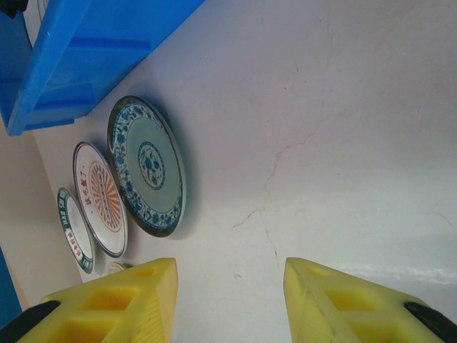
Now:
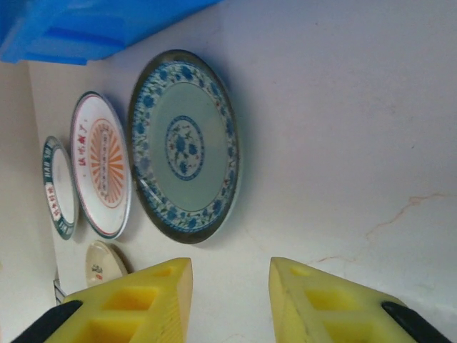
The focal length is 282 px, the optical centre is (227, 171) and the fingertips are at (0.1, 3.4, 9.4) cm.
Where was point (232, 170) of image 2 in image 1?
[180, 171]
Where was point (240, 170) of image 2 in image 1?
[183, 168]
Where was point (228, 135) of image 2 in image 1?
[172, 147]
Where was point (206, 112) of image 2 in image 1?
[157, 134]
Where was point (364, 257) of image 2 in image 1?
[268, 204]
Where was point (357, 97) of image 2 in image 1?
[233, 99]
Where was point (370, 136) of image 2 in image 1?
[246, 122]
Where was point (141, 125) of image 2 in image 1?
[120, 157]
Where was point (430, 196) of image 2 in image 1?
[284, 149]
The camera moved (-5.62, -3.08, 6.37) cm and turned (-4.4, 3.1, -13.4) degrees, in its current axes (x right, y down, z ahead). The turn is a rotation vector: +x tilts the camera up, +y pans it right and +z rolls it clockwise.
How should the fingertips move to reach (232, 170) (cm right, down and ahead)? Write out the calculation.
Match in image 1: (180, 171)
Lens distortion: small
With the camera's turn undone = (180, 171) rotated by (4.4, -3.1, 13.4) degrees = (168, 137)
Parallax in x = 168 - 232 = -64 px
Pixels from centre = 168 - 227 = -59 px
Depth = (focal length · move right - pixels from centre · move ahead) / parallax = (282 · (-5.62) - (-59) · 6.37) / (-64) = (-1584.84 - (-375.83)) / (-64) = -1209.01 / (-64) = 18.9 cm
Right of the camera = (x - centre x) · depth / focal length = (232 - 227) · 18.9 / 282 = 0.3 cm
Down from the camera = (y - centre y) · depth / focal length = (170 - 171) · 18.9 / 282 = -0.1 cm
From the fingertips = (right, down, depth) - fingertips = (0.3, -0.1, 18.9) - (0.1, 3.4, 9.4) = (0.2, -3.5, 9.5) cm
Between the fingers? no
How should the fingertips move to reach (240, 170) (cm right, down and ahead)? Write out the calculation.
Match in image 1: (183, 168)
Lens distortion: small
With the camera's turn undone = (183, 168) rotated by (4.4, -3.1, 13.4) degrees = (172, 134)
Parallax in x = 172 - 240 = -68 px
Pixels from centre = 172 - 227 = -55 px
Depth = (focal length · move right - pixels from centre · move ahead) / parallax = (282 · (-5.62) - (-55) · 6.37) / (-68) = (-1584.84 - (-350.35)) / (-68) = -1234.49 / (-68) = 18.2 cm
Right of the camera = (x - centre x) · depth / focal length = (240 - 227) · 18.2 / 282 = 0.8 cm
Down from the camera = (y - centre y) · depth / focal length = (170 - 171) · 18.2 / 282 = -0.1 cm
From the fingertips = (right, down, depth) - fingertips = (0.8, -0.1, 18.2) - (0.1, 3.4, 9.4) = (0.7, -3.5, 8.8) cm
Between the fingers? no
